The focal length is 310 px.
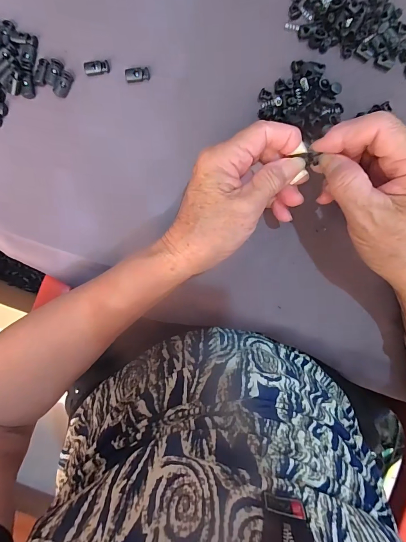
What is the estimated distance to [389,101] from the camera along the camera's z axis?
0.924ft

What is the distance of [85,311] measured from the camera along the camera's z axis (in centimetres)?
23.4

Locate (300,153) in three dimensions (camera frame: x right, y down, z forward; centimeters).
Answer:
(7.2, -8.6, 22.7)

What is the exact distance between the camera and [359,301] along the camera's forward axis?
0.284 m

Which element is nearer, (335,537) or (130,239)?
(335,537)

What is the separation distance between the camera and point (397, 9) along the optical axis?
26.8cm

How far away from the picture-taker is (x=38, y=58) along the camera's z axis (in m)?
0.271

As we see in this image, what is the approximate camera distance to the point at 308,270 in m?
0.280

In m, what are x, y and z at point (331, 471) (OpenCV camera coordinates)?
(0.098, 0.153, 0.236)

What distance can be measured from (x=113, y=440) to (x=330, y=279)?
24.0cm

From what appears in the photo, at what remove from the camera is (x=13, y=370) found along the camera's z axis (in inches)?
9.23

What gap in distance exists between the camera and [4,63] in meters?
0.264

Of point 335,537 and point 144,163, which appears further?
point 144,163

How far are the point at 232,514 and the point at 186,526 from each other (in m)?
0.029

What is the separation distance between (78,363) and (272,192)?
0.651 feet

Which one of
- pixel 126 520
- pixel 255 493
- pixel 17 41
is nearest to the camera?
pixel 126 520

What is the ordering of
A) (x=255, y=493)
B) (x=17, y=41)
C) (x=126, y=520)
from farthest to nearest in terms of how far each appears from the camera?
(x=17, y=41), (x=255, y=493), (x=126, y=520)

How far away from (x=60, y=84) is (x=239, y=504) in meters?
0.343

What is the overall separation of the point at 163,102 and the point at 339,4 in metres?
0.173

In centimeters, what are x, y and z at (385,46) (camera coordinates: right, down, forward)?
(16.1, -19.7, 27.3)

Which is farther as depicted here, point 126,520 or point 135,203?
point 135,203

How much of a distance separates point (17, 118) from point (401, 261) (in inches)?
13.02

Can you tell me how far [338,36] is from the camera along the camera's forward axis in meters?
0.272
